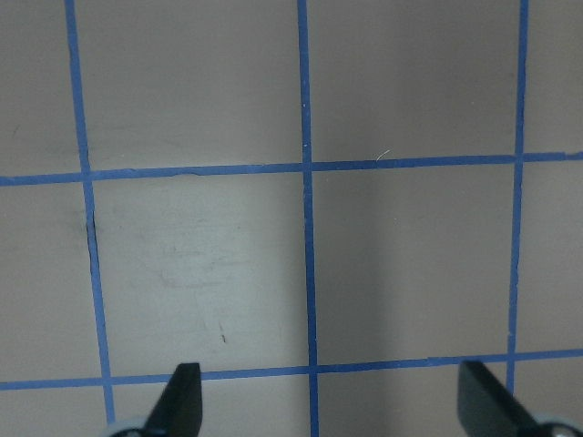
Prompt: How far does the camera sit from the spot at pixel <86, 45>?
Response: about 44.2 cm

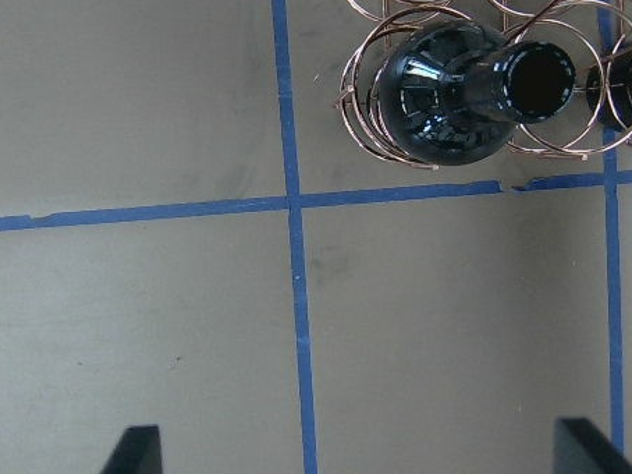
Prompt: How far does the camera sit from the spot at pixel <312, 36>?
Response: about 45.6 cm

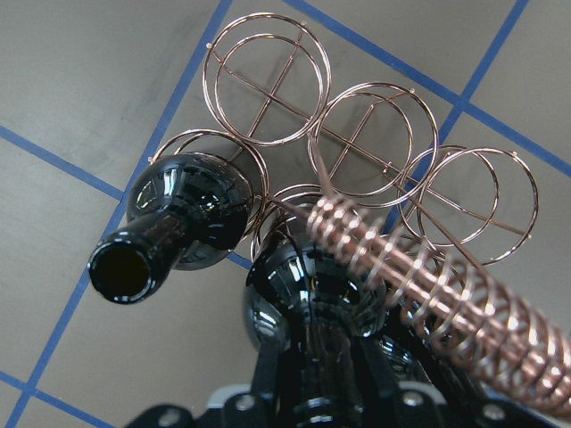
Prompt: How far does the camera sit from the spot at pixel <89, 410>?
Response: about 44.6 cm

